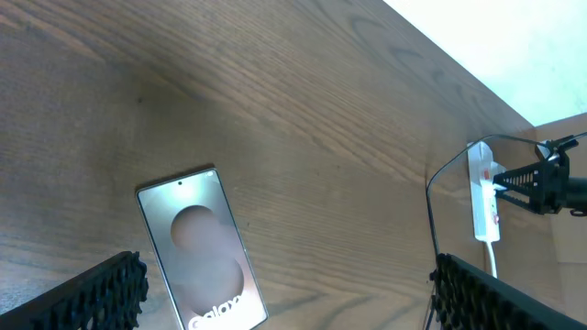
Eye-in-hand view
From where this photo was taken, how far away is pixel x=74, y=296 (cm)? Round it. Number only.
7
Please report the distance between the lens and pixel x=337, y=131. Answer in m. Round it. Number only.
0.43
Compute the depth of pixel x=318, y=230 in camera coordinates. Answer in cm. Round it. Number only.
37
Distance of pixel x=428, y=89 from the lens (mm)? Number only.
602
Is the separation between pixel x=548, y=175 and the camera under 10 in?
No
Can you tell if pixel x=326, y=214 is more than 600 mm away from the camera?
No
